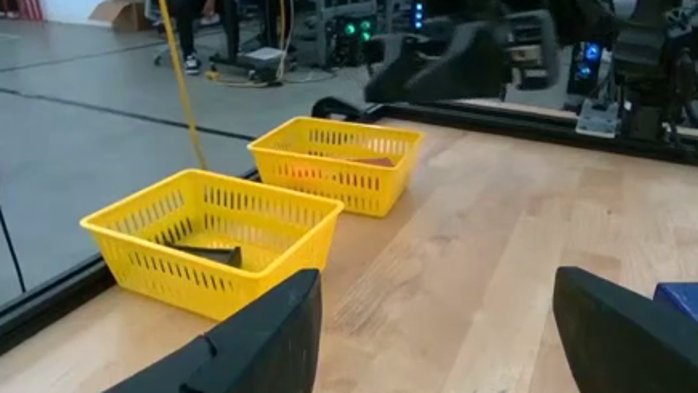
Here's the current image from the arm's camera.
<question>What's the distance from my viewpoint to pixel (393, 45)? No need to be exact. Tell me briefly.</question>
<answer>It's 43 cm away.</answer>
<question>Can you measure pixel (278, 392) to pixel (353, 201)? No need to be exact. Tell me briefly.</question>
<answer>About 41 cm, straight-line.</answer>
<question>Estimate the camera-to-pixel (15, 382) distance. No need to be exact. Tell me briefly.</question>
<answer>Around 31 cm.</answer>
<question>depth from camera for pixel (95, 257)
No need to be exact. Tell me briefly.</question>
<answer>Its depth is about 39 cm.</answer>
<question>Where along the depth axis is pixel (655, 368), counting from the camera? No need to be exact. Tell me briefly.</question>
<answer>Around 7 cm.</answer>
